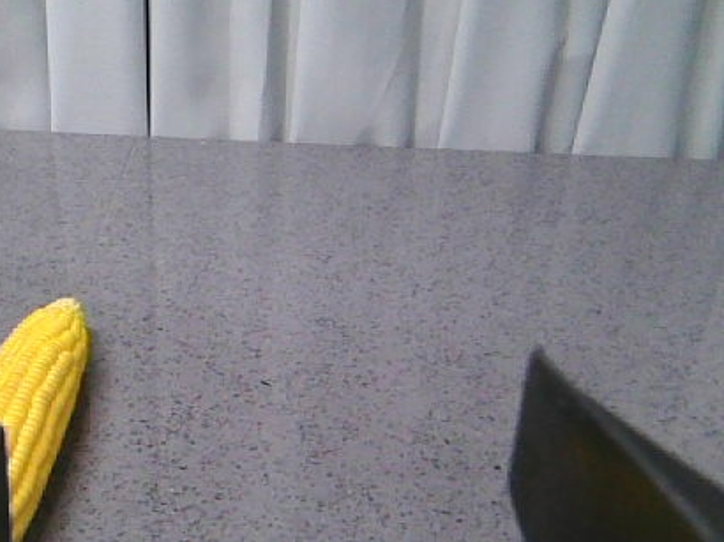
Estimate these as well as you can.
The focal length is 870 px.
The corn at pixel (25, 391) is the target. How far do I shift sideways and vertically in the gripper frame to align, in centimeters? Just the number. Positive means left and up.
+10.2, -14.5
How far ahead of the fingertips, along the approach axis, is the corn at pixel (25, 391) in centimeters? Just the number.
24.5
